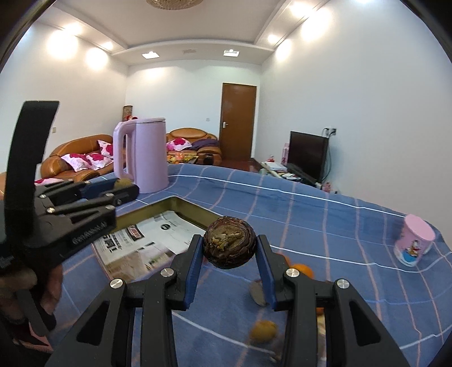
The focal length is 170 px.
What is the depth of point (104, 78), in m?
2.430
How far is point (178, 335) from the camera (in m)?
0.131
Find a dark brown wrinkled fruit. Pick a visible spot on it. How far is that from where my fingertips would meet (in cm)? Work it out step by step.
Where the fingertips would meet: at (229, 242), depth ≈ 12.9 cm
Dark brown wrinkled fruit: at (229, 246), depth ≈ 10.4 cm
Ahead = object depth − fingertip depth = 10.4 − 12.9 = -2.5 cm
Right of the fingertips ≈ 0.0 cm
Down from the fingertips ≈ -0.4 cm
Total distance = √(ahead² + right² + down²) = √((-2.5)² + 0.0² + (-0.4)²) = 2.5 cm
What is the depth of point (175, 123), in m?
3.991
